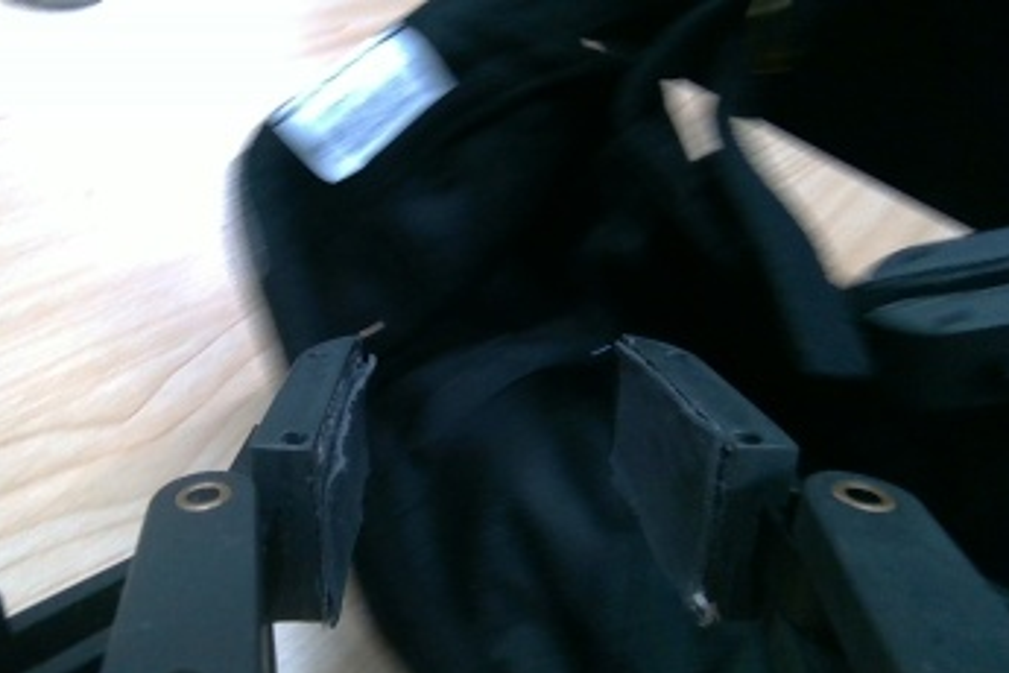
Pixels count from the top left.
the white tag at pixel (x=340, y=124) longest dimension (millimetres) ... 37
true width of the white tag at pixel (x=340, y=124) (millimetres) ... 18
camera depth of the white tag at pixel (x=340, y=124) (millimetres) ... 136
